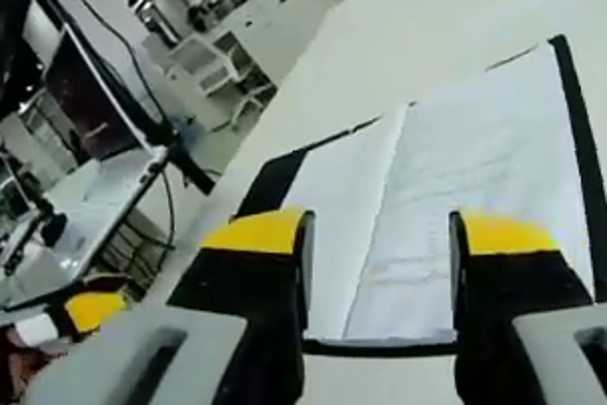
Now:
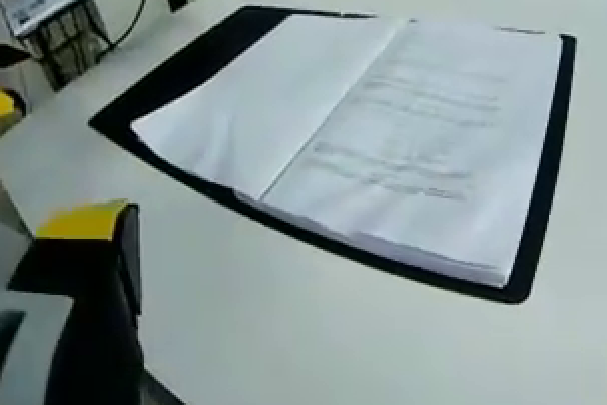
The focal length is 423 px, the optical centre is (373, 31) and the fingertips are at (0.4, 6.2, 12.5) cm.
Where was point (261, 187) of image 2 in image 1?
[339, 326]
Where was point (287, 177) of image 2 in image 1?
[358, 307]
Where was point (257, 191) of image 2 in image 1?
[337, 332]
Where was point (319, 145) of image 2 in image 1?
[375, 265]
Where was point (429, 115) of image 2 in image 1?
[460, 188]
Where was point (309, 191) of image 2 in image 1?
[381, 311]
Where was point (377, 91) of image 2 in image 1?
[406, 190]
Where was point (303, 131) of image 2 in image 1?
[357, 258]
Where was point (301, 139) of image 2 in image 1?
[358, 266]
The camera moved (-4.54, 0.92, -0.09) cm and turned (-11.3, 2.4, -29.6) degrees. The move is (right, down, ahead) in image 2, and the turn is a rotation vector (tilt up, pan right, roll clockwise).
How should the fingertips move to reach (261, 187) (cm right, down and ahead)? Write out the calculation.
Match in image 1: (339, 326)
Lens distortion: too large to triangulate
Depth ≈ 30.3 cm
Right of the camera ≈ -8.6 cm
Down from the camera ≈ 12.0 cm
From the fingertips = (right, down, depth) - fingertips = (-8.6, 12.0, 30.3) - (0.4, 6.2, 12.5) = (-9.0, 5.8, 17.8) cm
Between the fingers? no
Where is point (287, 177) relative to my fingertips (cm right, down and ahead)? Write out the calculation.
Match in image 1: (358, 307)
Lens distortion: too large to triangulate
Depth ≈ 31.0 cm
Right of the camera ≈ -6.6 cm
Down from the camera ≈ 11.3 cm
From the fingertips = (right, down, depth) - fingertips = (-6.6, 11.3, 31.0) - (0.4, 6.2, 12.5) = (-7.0, 5.1, 18.5) cm
Between the fingers? no
